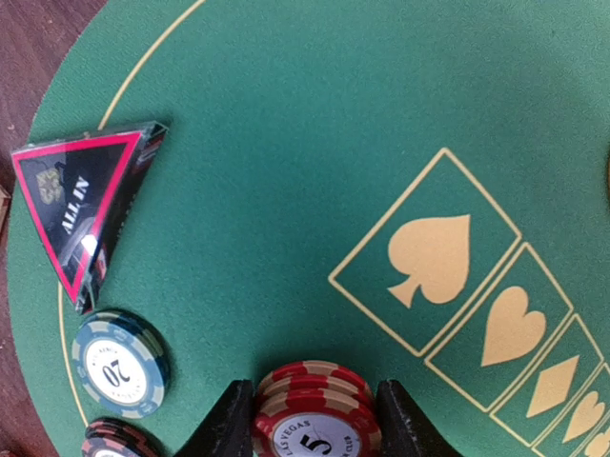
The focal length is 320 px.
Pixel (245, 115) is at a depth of 4 inches.
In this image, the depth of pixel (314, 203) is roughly 4 inches.
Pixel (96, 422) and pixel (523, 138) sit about 8 inches from each other.
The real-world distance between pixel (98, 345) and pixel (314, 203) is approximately 4 inches.
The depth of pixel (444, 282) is 4 inches.
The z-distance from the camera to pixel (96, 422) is 4 inches.
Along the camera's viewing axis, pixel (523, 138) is 4 inches out.
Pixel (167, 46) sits 4 inches from the camera.
